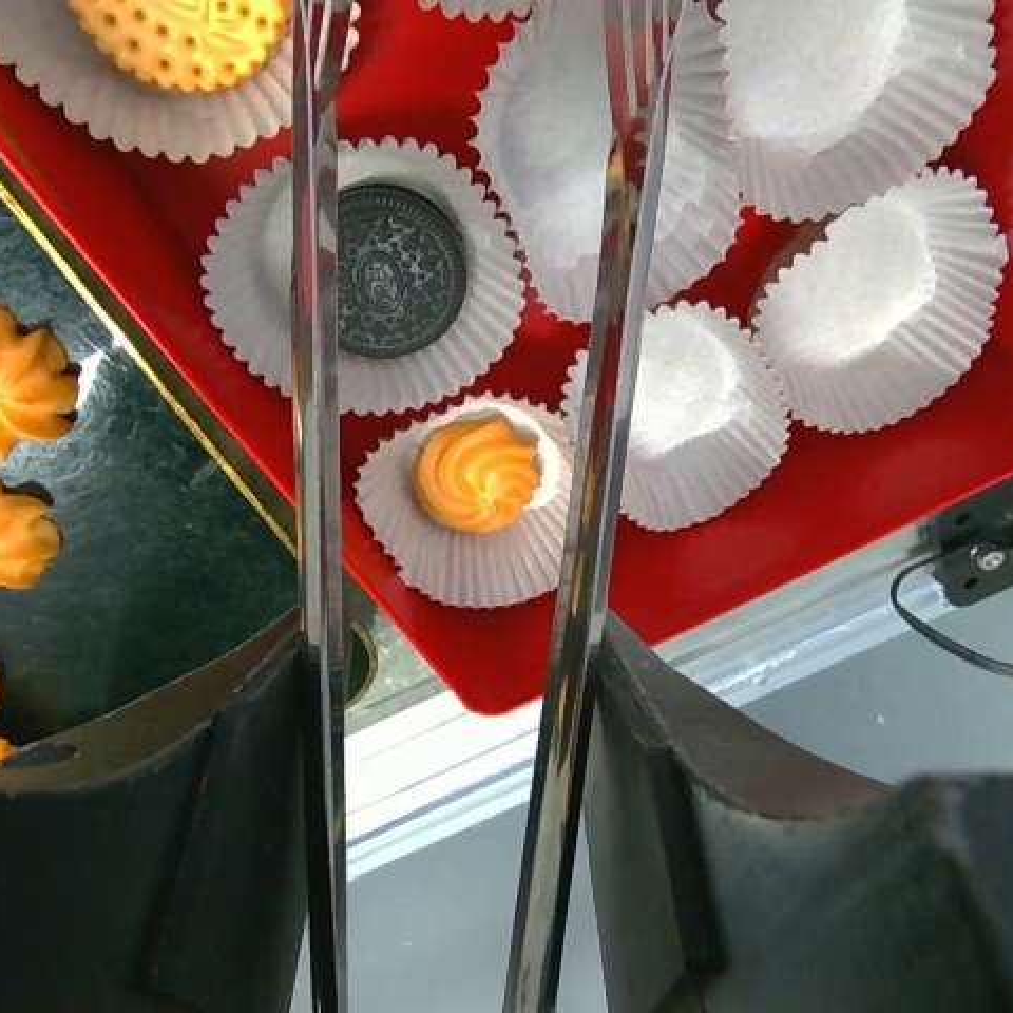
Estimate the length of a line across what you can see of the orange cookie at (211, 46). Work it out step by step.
True size ~ 3.8 cm
Endpoints: (98, 46), (275, 46)
Apparent size = 275 - 98 = 177 px
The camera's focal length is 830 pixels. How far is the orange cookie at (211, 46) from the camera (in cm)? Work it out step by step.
Distance = focal length * true size / apparent size = 830 * 3.8 / 177 = 17.8 cm
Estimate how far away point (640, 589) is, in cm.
26.6
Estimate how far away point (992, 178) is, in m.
0.216
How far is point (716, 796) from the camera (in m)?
0.060
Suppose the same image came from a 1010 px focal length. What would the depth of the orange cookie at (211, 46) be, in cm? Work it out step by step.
Distance = focal length * true size / apparent size = 1010 * 3.8 / 177 = 21.7 cm
